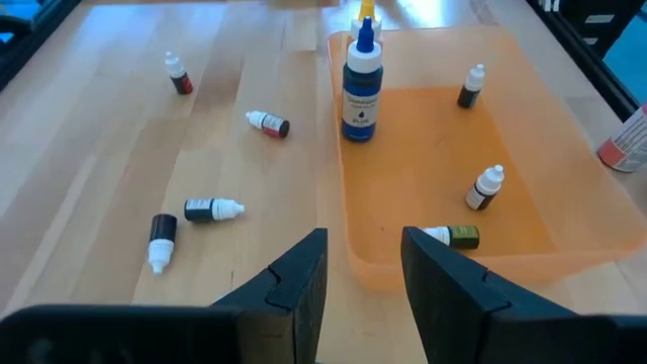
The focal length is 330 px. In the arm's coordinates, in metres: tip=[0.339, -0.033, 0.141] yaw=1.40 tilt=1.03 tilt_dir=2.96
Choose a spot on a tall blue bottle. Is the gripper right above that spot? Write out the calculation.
Tall blue bottle: pixel (361, 85)
Going straight down, the gripper lands at: (340, 348)
Error right in the picture: about 0.020 m
Error up in the picture: about 0.183 m
Picture right, in the arm's axes = (cos(yaw), sin(yaw)) = (cos(1.40), sin(1.40)) = (0.170, 0.985)
Picture up, in the arm's axes = (-sin(yaw), cos(yaw)) = (-0.985, 0.170)
Move = error right * picture right + error up * picture up = 0.020 * (0.170, 0.985) + 0.183 * (-0.985, 0.170) = (-0.177, 0.051) m
Target = tip + move = (0.339, -0.033) + (-0.177, 0.051) = (0.162, 0.018) m
Length of the move = sqrt((-0.177)^2 + 0.051^2) = 0.184 m
Lined up (within 0.02 m)? 0.184 >= 0.02, so no
